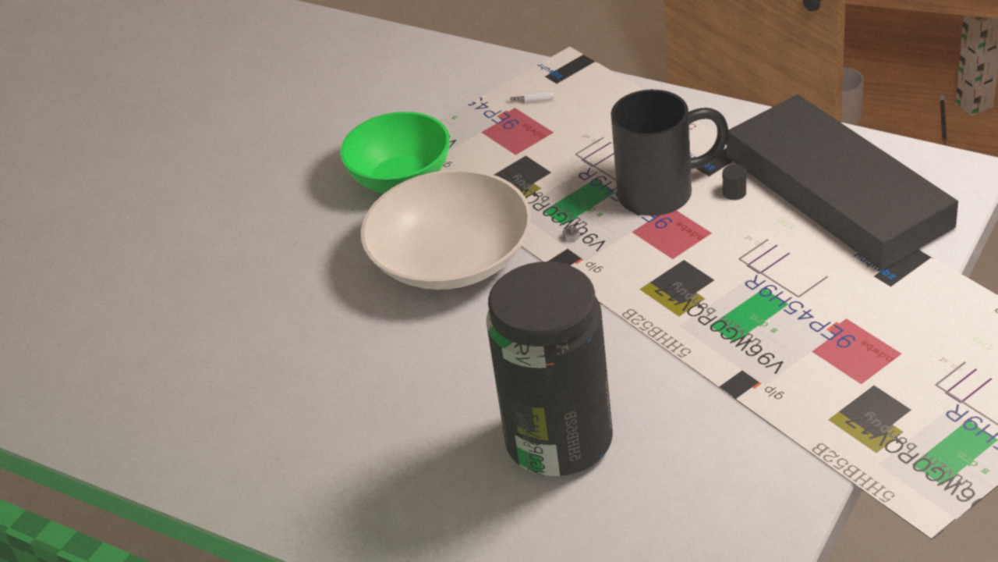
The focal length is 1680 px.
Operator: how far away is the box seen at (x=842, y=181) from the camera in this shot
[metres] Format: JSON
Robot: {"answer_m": 1.41}
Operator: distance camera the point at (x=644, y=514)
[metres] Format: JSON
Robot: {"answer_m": 1.21}
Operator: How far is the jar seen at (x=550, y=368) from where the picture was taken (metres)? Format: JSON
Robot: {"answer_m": 1.16}
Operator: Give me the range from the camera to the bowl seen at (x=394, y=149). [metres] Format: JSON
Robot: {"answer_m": 1.55}
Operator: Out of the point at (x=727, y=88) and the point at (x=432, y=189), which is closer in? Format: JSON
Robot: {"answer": "point at (x=432, y=189)"}
